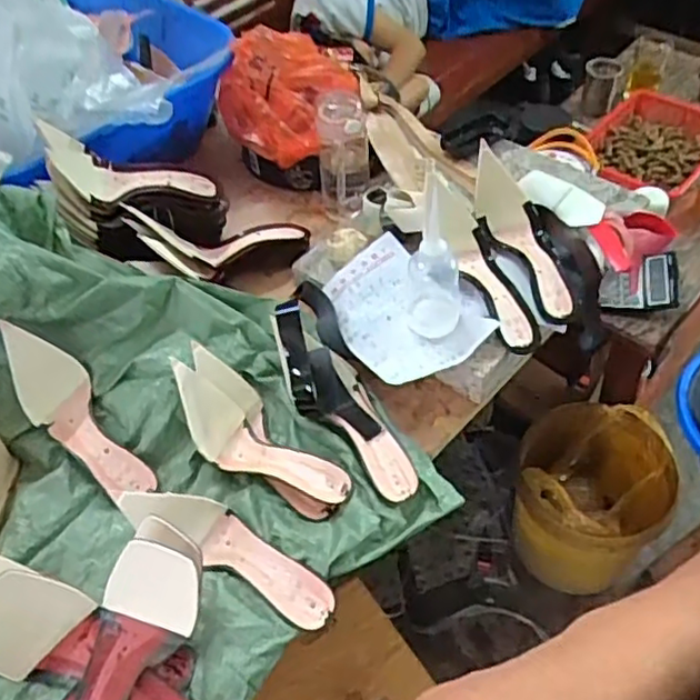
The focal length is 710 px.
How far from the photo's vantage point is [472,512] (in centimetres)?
147.8

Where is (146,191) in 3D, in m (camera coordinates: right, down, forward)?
(-0.267, -0.207, 0.932)

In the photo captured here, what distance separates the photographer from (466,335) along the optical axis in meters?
0.825

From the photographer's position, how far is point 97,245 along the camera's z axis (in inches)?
36.33

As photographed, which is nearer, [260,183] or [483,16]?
[260,183]

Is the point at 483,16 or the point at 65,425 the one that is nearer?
the point at 65,425

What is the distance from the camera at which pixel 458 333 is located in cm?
83.0

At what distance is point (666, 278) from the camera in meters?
1.216

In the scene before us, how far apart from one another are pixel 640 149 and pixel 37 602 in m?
1.319

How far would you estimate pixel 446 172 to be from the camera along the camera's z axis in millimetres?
1021

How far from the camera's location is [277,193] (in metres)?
1.116

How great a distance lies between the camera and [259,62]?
3.387ft

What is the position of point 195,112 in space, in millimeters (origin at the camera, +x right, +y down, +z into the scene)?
(-246, -377, 1132)

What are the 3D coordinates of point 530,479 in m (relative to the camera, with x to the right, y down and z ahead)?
(0.312, 0.224, 1.230)

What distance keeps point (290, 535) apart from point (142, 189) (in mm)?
494

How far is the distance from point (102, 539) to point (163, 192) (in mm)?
448

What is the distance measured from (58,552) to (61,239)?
339 millimetres

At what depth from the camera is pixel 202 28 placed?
3.702 ft

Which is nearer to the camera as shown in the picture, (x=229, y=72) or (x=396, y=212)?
(x=396, y=212)

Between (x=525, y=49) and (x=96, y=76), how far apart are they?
158.2 cm

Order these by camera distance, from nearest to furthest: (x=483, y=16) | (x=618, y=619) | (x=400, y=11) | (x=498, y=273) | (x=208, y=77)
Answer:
(x=618, y=619) < (x=498, y=273) < (x=208, y=77) < (x=400, y=11) < (x=483, y=16)

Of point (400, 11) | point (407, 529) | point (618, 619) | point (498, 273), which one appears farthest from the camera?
point (400, 11)

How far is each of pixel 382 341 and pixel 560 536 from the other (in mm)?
599
